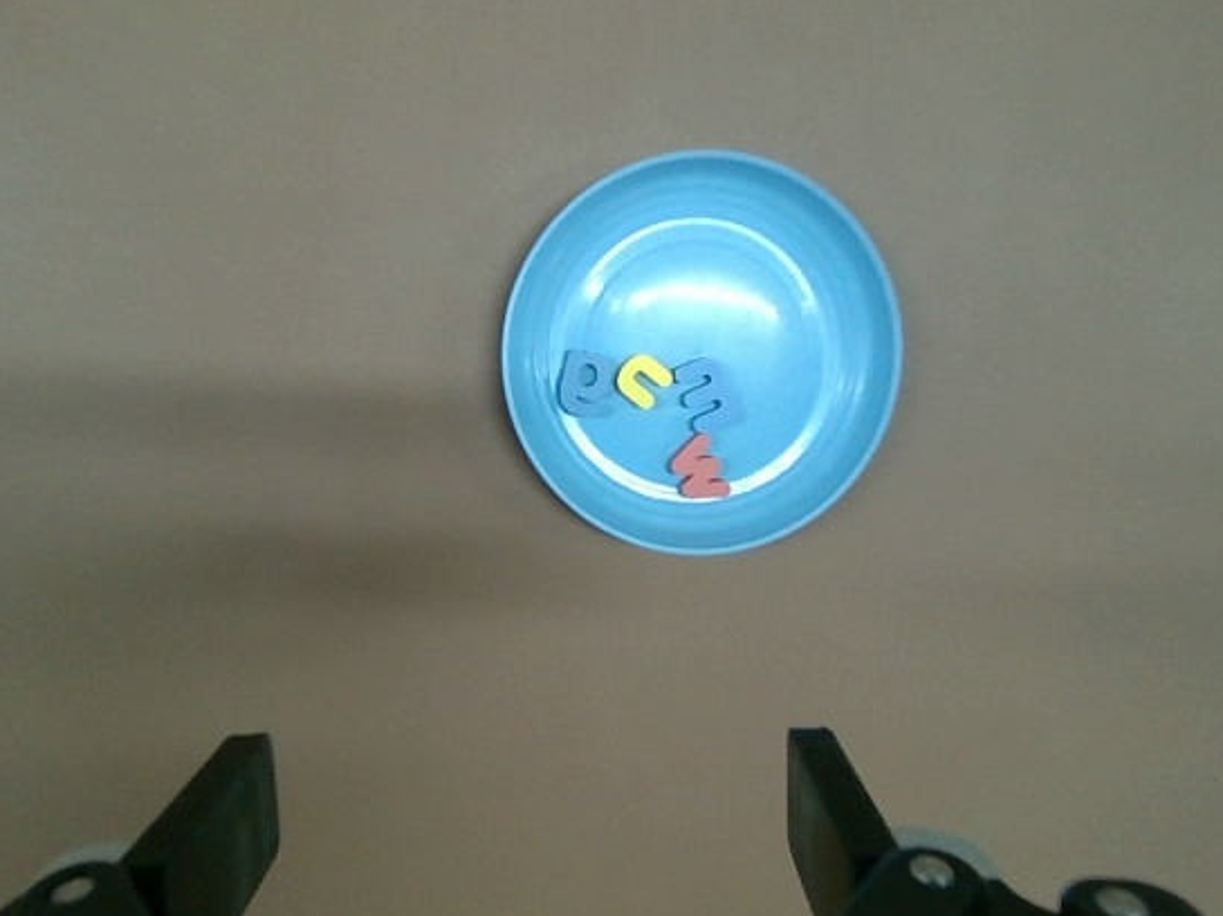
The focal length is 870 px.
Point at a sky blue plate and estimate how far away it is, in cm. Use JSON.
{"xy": [716, 270], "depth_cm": 43.8}
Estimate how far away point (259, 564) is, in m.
0.444
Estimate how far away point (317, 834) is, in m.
0.465
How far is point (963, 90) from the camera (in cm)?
44.0
